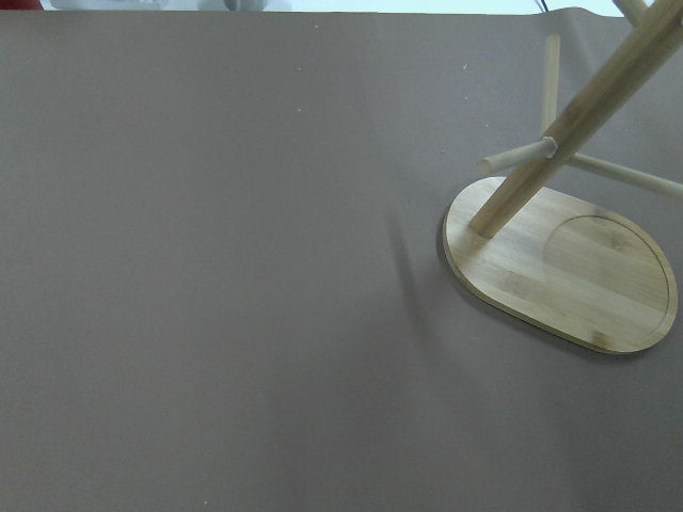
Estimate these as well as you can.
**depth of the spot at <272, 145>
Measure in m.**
0.451 m

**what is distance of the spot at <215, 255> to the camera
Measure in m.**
0.401 m

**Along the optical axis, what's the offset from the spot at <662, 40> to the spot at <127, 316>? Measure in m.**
0.137 m

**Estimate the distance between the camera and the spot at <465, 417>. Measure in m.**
0.380 m

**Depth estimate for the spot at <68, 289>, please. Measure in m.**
0.373 m

